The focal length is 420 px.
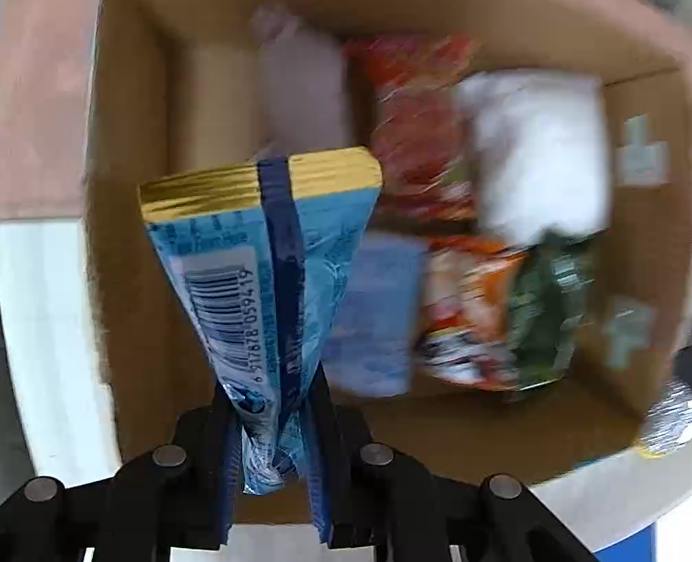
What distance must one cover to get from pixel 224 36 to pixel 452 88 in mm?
130

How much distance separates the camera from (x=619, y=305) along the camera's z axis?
0.266 meters

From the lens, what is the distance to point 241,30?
0.625ft

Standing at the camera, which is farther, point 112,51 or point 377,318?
point 377,318

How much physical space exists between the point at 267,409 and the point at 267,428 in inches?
0.40

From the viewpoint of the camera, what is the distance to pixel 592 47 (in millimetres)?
191

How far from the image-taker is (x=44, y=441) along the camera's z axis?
247mm

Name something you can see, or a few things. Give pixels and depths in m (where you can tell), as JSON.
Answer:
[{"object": "blue snack packet", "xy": [264, 271], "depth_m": 0.060}, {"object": "open cardboard box", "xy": [137, 175]}]

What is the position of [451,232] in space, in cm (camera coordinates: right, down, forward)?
(6.4, -2.8, 24.8)

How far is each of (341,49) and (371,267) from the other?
11.9 centimetres

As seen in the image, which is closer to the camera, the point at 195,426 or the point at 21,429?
the point at 195,426

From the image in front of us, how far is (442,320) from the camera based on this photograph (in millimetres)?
239

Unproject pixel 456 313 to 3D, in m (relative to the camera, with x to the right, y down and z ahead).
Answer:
(0.063, 0.018, 0.235)

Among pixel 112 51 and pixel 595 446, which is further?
pixel 595 446

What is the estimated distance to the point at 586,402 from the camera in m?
0.268

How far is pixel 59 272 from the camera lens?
22.6 centimetres

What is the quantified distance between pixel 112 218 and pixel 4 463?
287 millimetres

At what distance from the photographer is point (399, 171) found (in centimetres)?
22.5
